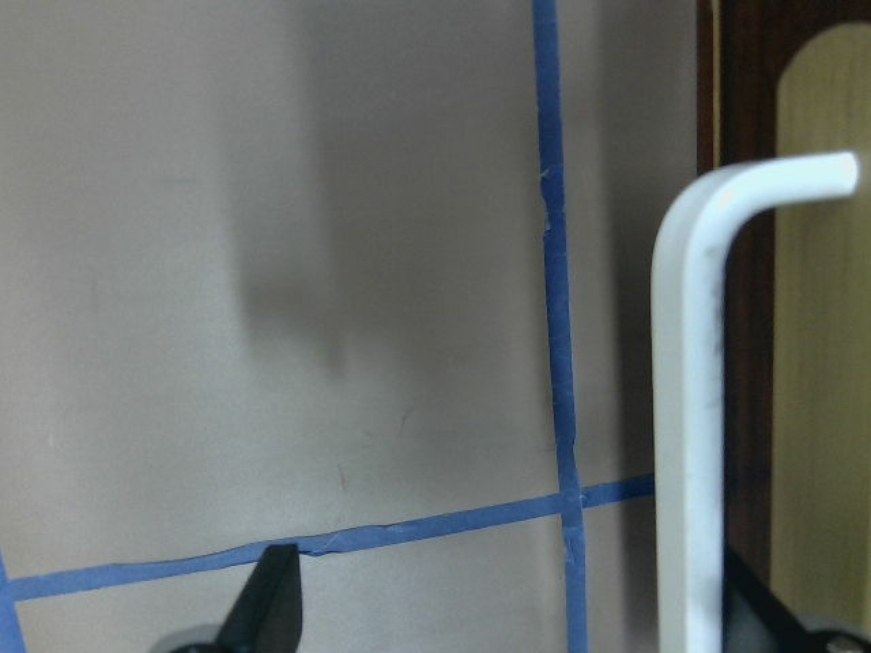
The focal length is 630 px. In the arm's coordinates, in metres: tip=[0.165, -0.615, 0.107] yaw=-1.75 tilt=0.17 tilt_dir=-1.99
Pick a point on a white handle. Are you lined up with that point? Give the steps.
White handle: pixel (702, 221)
Going straight down, the gripper lands at: (426, 424)
Error right in the picture: about 0.047 m
Error up in the picture: about 0.083 m
Picture right, in the arm's axes = (cos(yaw), sin(yaw)) = (cos(-1.75), sin(-1.75)) = (-0.178, -0.984)
Picture up, in the arm's axes = (-sin(yaw), cos(yaw)) = (0.984, -0.178)
Move = error right * picture right + error up * picture up = 0.047 * (-0.178, -0.984) + 0.083 * (0.984, -0.178) = (0.073, -0.061) m
Goal = tip + move = (0.165, -0.615) + (0.073, -0.061) = (0.238, -0.676) m
Length of the move = sqrt(0.073^2 + (-0.061)^2) = 0.095 m
Lined up (within 0.02 m)? 0.095 >= 0.02, so no
